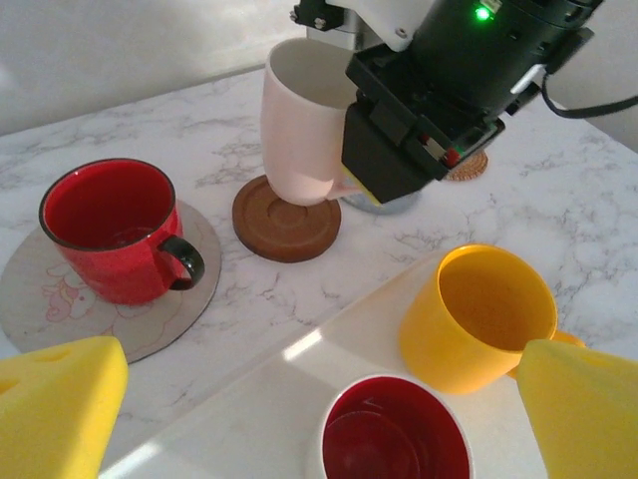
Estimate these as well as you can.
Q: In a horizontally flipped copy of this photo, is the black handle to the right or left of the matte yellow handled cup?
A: right
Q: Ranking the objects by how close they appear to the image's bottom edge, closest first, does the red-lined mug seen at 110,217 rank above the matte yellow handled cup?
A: no
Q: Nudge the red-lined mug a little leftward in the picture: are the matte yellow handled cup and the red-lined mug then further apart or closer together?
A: further apart
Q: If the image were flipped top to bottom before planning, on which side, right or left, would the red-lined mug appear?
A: left
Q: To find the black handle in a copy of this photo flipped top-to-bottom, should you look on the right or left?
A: left
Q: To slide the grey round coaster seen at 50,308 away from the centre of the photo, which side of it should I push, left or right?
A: right
